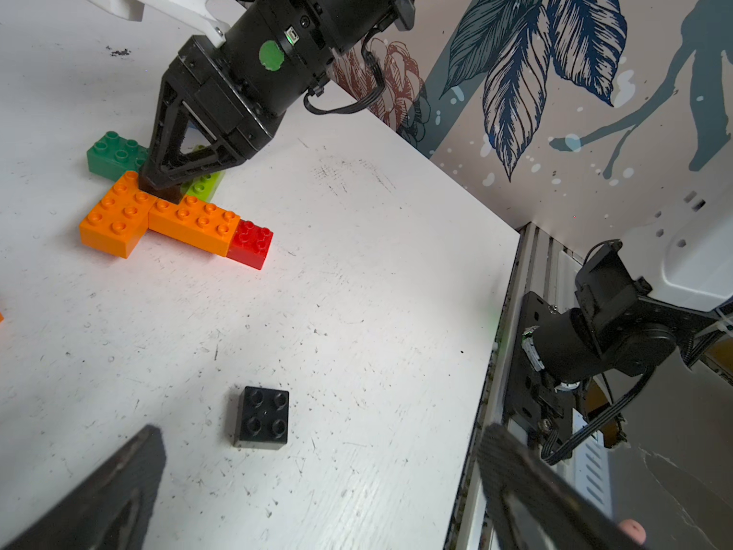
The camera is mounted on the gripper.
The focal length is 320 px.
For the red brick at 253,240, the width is 31 millimetres.
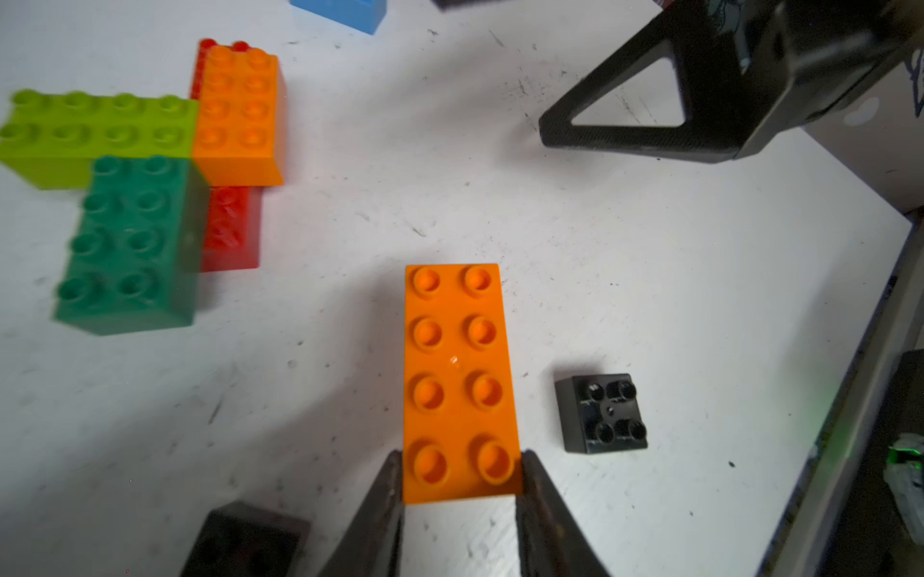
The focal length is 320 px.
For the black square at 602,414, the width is 37 millimetres.
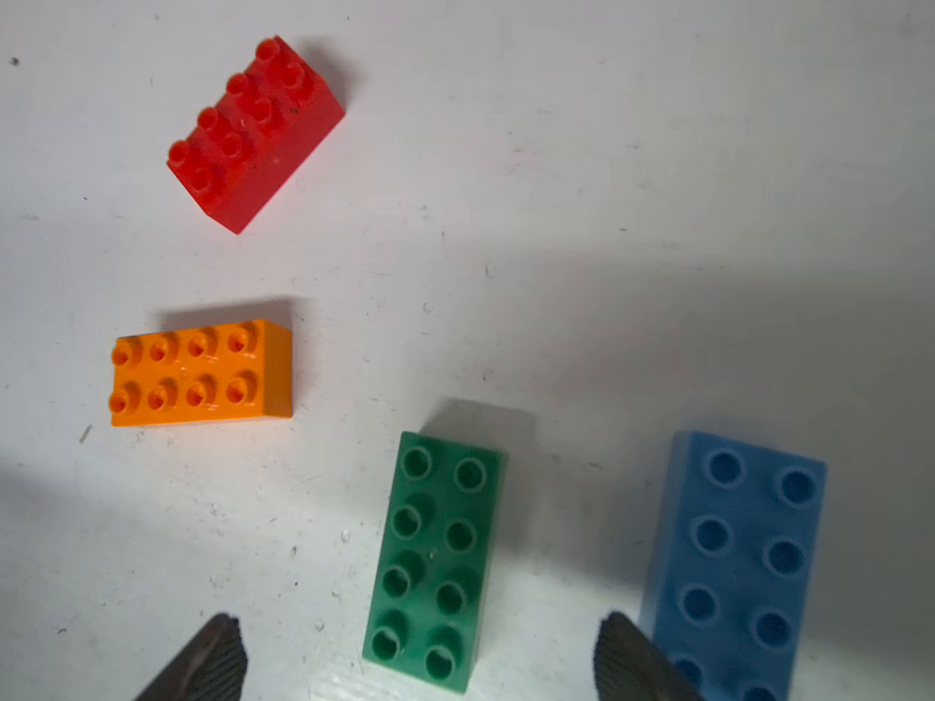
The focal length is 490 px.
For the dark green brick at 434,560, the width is 32 millimetres.
